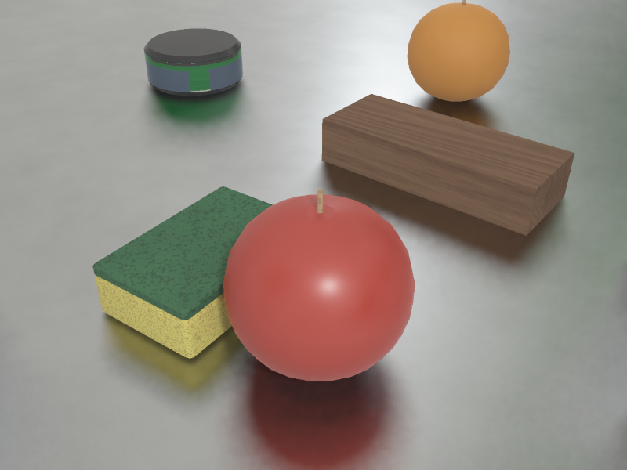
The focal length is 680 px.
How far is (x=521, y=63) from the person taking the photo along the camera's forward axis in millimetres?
658

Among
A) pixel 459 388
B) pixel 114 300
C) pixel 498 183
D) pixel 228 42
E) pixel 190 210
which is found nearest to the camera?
pixel 459 388

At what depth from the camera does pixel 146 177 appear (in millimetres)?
466

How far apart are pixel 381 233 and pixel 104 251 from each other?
0.609ft

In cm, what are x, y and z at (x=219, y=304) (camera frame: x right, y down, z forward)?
(-4.4, 3.3, 32.1)

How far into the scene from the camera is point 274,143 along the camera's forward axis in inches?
20.10

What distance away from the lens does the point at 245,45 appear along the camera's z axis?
0.702m

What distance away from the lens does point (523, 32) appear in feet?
2.432

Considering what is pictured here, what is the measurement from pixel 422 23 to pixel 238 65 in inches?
6.42

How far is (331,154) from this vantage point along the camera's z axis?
48.0 centimetres

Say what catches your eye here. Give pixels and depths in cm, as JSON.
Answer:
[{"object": "sponge", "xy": [178, 272], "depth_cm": 32.5}]

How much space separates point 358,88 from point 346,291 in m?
0.373

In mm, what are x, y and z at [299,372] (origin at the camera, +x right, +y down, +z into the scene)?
(-6, 56, 280)

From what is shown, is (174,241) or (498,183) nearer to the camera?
(174,241)

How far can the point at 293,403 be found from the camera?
29.7cm

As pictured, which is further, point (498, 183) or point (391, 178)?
point (391, 178)

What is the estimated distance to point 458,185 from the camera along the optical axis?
423mm

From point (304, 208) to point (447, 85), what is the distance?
0.303 metres
